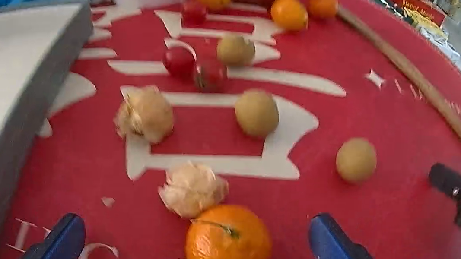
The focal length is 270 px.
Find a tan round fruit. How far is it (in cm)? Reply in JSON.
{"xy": [256, 111], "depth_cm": 14.3}
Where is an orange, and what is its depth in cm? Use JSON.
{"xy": [227, 241], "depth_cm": 9.2}
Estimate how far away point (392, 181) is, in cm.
14.3
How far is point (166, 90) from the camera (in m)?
0.176
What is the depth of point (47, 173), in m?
0.133
